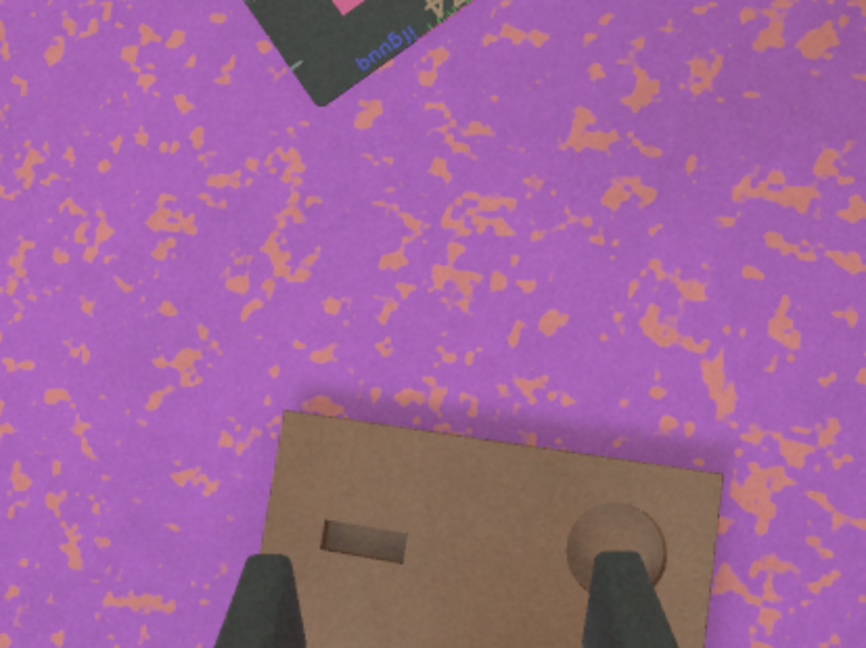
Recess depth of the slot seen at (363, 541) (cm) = 0.6
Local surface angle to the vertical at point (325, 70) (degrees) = 90
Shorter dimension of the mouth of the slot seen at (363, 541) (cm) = 0.9
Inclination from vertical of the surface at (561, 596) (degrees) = 90
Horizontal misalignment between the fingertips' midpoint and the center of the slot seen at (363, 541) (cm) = 3.4
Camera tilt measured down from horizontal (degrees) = 76
